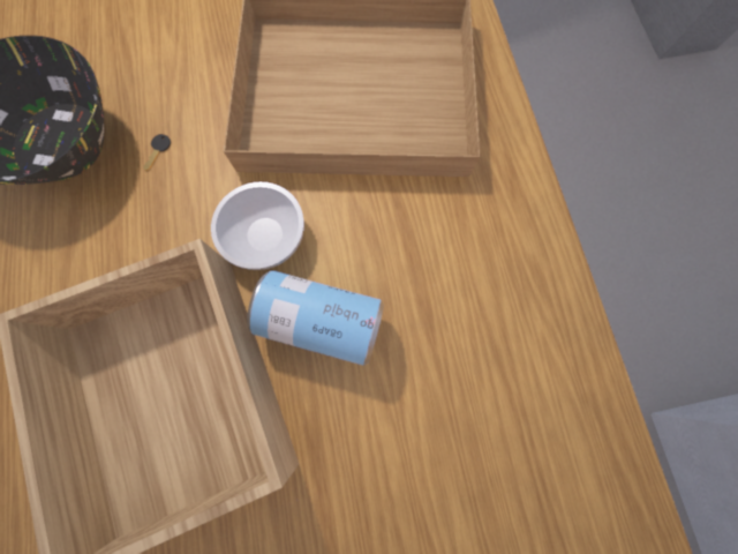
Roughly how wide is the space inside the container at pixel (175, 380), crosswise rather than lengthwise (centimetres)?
16.8 cm
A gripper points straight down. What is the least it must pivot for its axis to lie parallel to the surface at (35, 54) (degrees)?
27 deg
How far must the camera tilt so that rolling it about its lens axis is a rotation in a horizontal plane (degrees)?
14 deg
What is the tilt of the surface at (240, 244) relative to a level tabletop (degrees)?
32 deg
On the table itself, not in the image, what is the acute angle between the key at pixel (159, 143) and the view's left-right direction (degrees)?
79 deg
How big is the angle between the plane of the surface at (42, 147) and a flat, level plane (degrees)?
0 deg
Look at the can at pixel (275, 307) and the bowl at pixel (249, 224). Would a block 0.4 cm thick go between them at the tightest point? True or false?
true
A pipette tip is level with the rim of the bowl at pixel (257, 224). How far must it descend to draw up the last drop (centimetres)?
3.0 cm
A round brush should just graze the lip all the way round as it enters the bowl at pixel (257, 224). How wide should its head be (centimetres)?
8.8 cm
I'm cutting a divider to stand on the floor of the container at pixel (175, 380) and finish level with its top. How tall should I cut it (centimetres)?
7.0 cm
